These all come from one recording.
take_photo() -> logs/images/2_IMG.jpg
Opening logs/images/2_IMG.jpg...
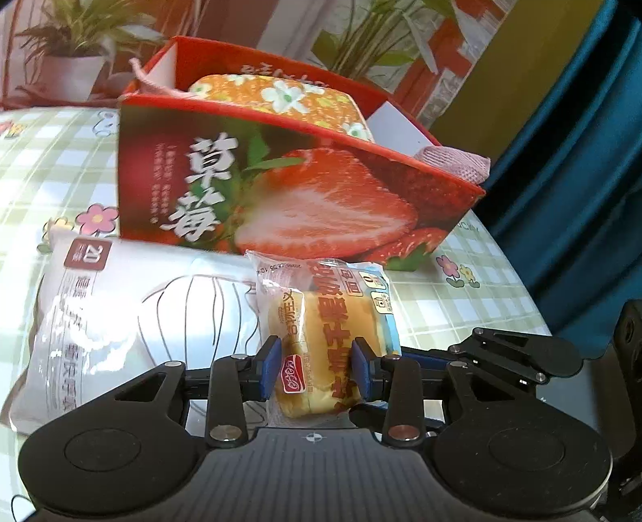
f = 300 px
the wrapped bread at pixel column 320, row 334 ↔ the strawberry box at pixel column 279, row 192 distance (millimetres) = 100
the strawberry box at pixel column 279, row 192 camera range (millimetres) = 196
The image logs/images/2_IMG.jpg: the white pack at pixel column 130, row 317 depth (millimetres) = 169
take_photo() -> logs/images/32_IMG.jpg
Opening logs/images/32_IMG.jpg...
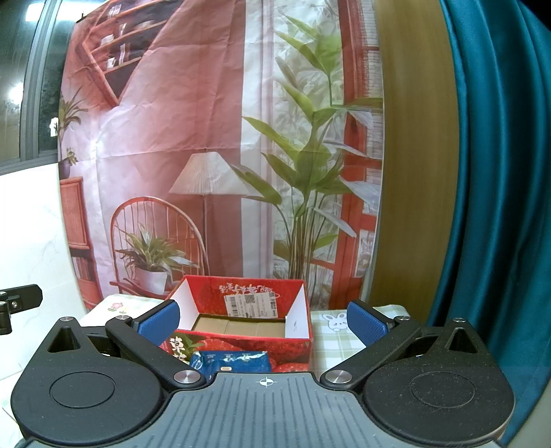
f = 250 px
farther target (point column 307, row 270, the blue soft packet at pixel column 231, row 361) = point column 307, row 270
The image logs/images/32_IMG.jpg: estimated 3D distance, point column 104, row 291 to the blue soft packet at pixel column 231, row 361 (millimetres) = 860
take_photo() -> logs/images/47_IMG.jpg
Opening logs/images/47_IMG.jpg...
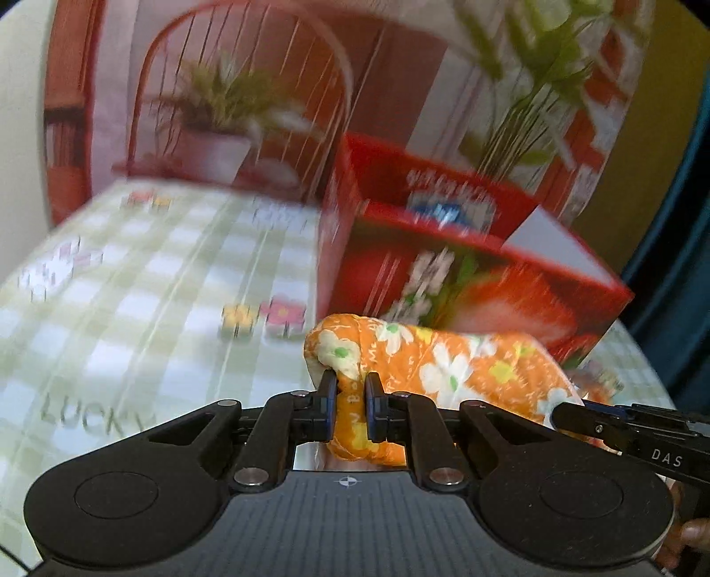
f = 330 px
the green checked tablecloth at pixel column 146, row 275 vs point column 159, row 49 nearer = green checked tablecloth at pixel column 146, row 275
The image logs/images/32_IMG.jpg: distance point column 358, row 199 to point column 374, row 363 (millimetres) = 686
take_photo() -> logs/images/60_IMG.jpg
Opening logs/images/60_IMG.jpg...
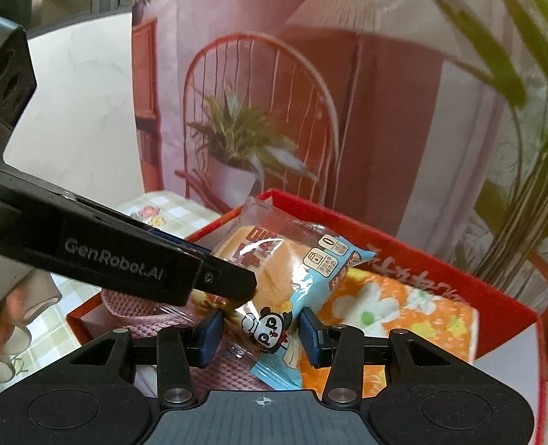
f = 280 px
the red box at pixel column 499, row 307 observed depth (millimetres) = 184
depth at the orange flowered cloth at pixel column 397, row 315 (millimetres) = 199
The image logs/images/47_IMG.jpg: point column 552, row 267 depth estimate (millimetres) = 221
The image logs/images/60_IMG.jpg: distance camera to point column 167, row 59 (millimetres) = 583
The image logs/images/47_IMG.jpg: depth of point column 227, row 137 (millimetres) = 471
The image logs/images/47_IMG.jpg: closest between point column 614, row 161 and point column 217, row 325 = point column 217, row 325
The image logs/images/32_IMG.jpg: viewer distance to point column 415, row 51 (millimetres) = 524
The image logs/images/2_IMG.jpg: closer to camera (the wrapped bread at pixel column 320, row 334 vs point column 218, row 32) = wrapped bread at pixel column 320, row 334
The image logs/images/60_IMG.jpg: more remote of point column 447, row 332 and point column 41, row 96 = point column 41, row 96
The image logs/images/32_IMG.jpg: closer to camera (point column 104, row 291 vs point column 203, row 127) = point column 203, row 127
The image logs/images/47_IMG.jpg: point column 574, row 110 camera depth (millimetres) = 426
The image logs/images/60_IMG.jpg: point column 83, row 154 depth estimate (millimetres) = 885
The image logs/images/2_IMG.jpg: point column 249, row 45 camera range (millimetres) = 390
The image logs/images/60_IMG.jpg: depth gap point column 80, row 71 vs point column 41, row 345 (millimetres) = 516
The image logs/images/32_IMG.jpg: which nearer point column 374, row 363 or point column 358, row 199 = point column 374, row 363
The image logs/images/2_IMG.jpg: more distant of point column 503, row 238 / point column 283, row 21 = point column 503, row 238
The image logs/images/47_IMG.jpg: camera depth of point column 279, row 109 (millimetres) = 450
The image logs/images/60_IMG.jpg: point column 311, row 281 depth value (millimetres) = 144
